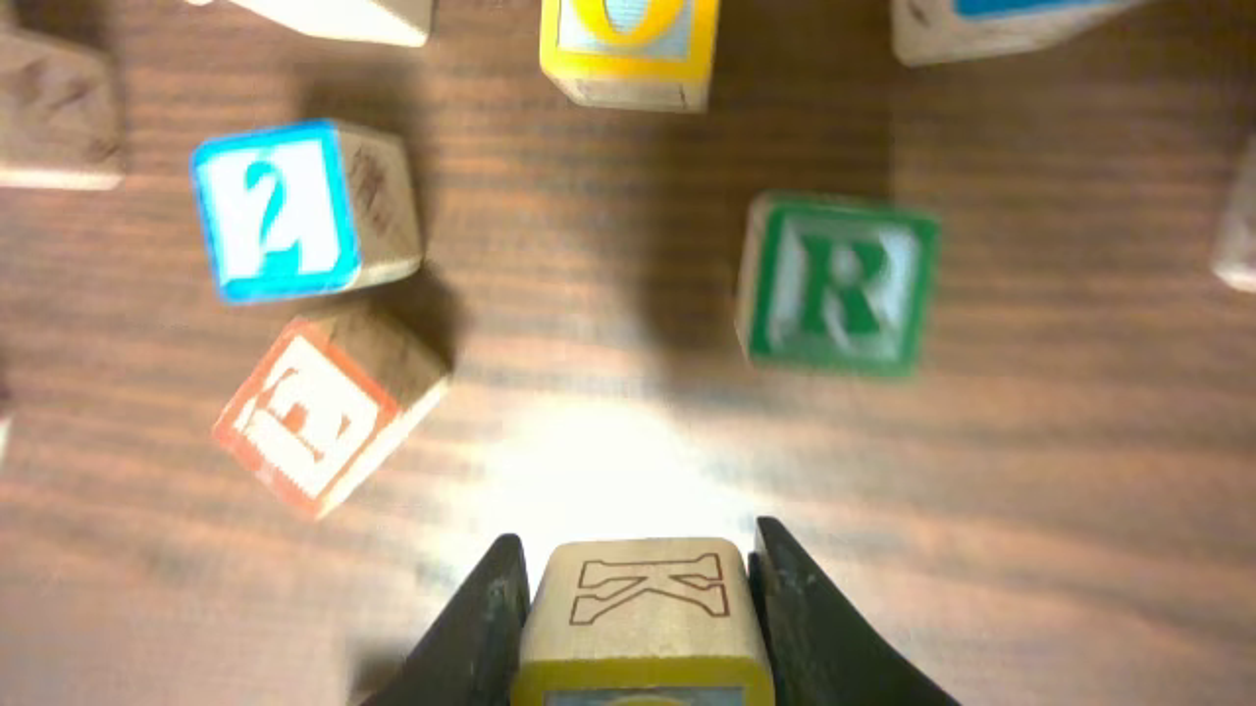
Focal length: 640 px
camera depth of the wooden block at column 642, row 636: 7.8 cm.
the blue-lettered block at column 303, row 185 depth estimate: 11.9 cm.
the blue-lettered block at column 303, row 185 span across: 4.1 cm.
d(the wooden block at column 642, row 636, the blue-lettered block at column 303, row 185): 10.0 cm.
